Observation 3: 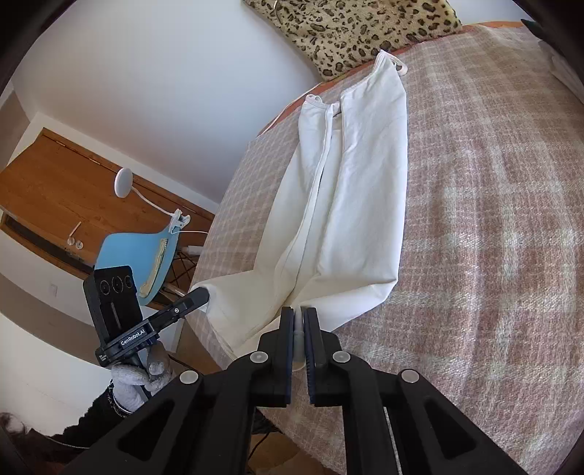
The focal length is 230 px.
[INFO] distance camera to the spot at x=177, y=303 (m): 0.193
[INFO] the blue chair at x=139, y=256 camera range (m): 0.983
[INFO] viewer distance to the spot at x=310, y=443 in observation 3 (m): 0.131
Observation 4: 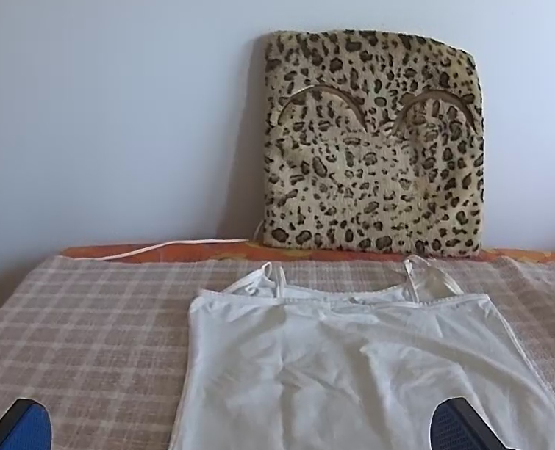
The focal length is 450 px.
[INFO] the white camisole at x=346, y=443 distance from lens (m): 0.323
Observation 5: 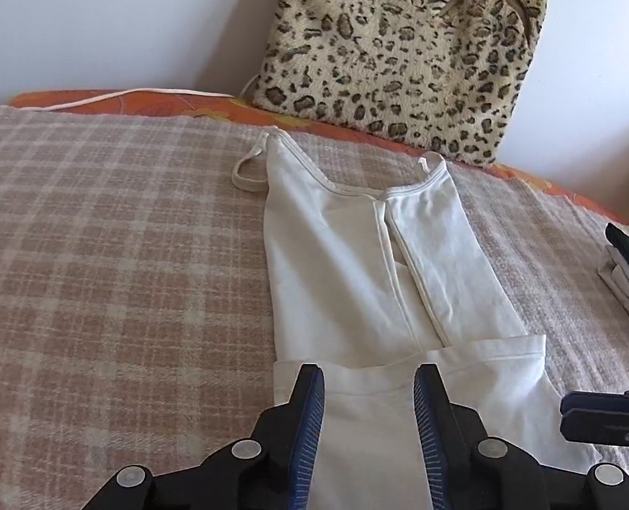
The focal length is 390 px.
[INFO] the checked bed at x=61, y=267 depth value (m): 0.222
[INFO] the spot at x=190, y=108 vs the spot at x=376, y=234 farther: spot at x=190, y=108
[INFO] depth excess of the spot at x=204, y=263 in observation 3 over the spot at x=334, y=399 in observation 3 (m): 0.432
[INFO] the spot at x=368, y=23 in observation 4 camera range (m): 0.684
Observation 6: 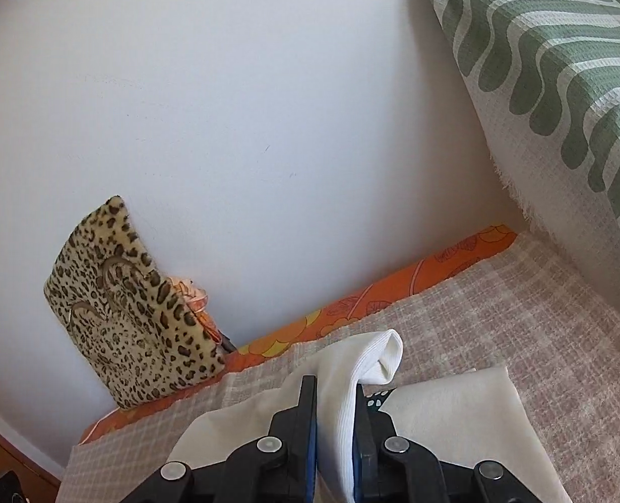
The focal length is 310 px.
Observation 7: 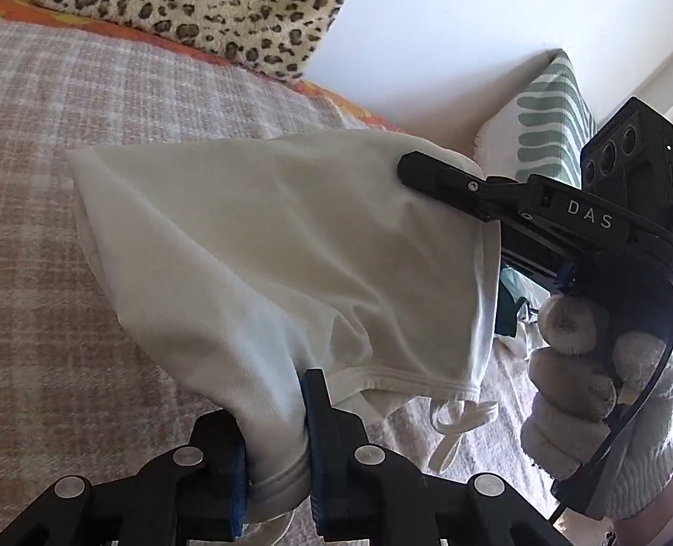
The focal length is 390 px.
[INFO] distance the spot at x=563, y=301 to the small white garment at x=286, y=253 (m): 0.146
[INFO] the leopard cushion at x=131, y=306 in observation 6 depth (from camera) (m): 0.460
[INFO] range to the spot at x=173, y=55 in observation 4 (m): 0.707
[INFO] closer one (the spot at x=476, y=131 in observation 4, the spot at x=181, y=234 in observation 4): spot at x=476, y=131 in observation 4
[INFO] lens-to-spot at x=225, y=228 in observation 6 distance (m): 0.477
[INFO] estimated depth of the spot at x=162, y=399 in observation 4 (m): 0.378
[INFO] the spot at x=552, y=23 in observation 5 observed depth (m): 0.464
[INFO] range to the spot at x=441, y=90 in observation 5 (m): 0.474
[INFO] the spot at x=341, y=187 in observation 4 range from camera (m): 0.705
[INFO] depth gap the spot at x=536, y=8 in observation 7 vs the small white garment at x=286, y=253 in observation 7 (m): 0.435
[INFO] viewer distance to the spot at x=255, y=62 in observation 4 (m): 0.710
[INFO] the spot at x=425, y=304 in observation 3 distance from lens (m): 0.123
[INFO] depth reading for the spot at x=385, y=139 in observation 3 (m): 0.193
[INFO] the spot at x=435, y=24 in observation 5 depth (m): 0.430
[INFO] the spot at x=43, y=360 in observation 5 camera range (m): 0.173
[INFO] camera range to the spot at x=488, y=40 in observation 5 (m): 0.432
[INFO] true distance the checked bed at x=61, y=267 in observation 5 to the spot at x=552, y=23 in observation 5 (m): 0.711
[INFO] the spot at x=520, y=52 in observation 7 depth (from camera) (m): 0.684
